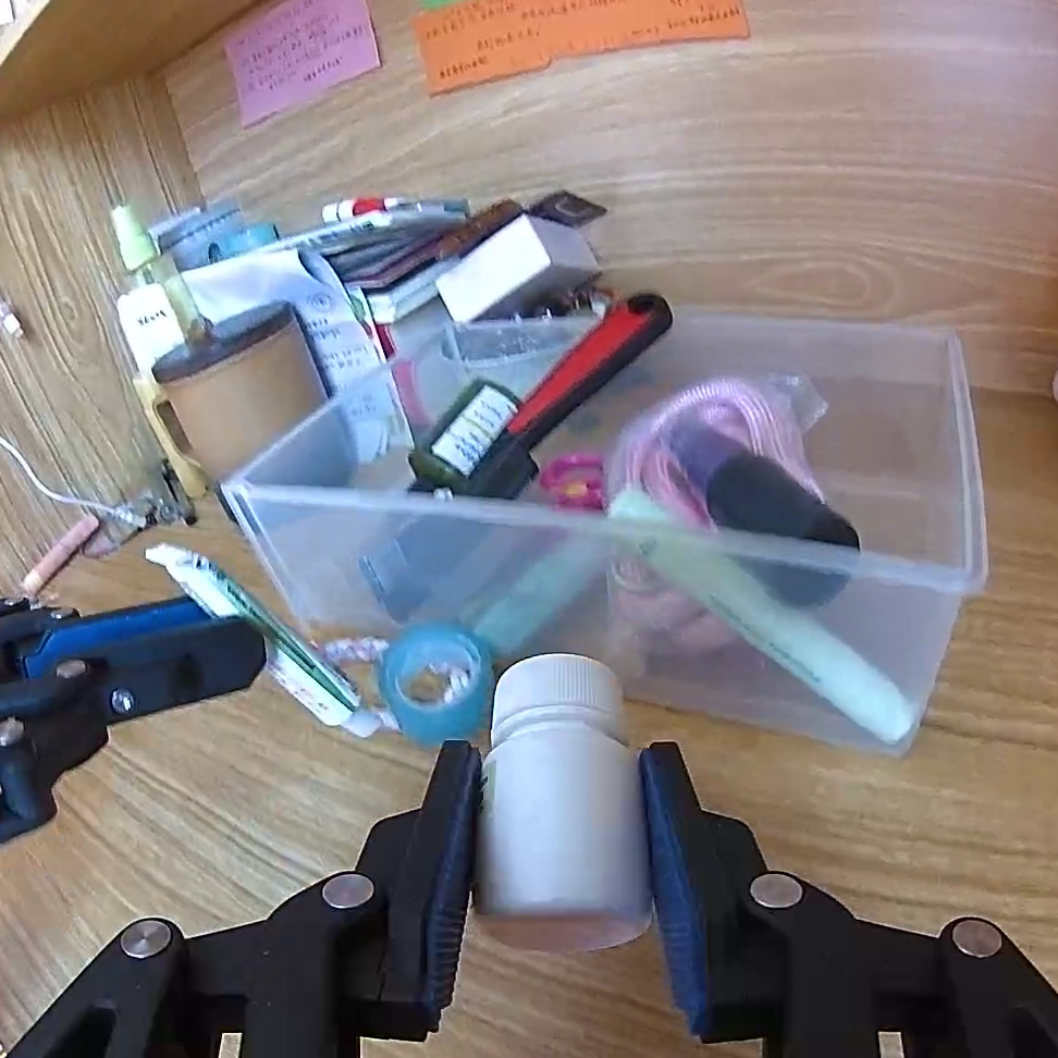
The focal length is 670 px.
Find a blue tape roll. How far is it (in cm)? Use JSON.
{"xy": [430, 646], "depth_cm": 23.0}
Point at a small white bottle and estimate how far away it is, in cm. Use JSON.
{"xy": [563, 852], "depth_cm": 9.5}
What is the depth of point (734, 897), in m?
0.079
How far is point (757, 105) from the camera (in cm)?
28.1
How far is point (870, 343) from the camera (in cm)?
24.2
